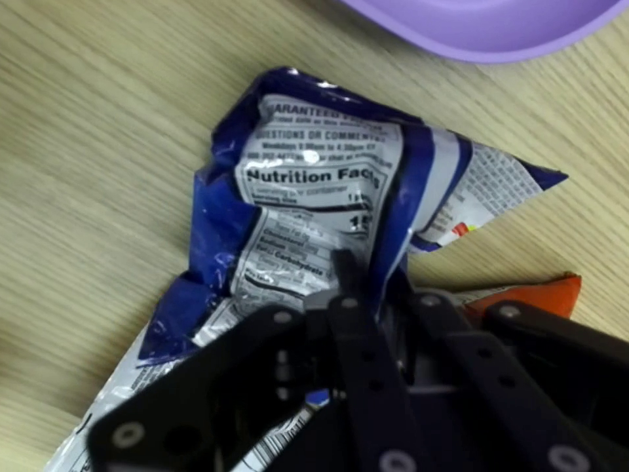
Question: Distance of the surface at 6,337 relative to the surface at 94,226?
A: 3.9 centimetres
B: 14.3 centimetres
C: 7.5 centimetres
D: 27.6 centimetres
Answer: C

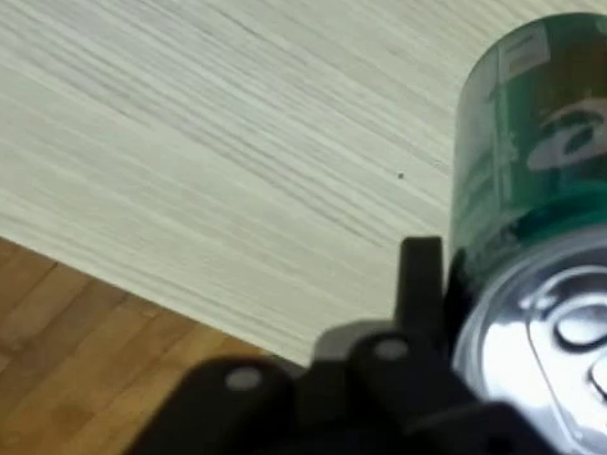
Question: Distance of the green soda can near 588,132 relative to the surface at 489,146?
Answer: 2.1 centimetres

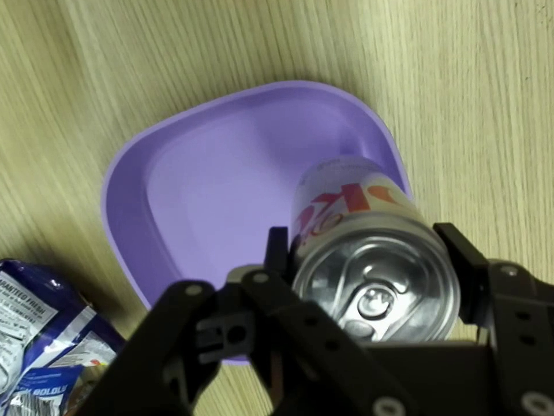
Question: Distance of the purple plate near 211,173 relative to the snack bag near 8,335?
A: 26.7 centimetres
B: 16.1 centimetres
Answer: B

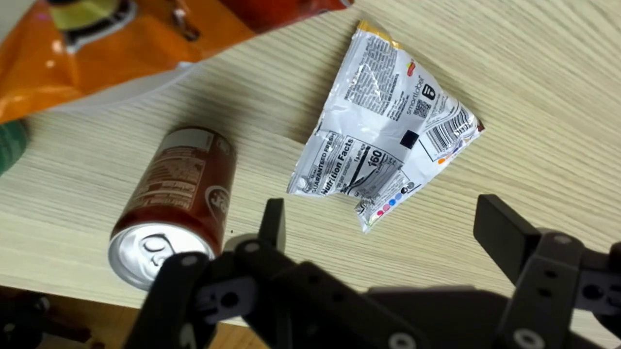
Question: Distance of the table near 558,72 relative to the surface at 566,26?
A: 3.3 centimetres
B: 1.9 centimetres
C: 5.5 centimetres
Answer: A

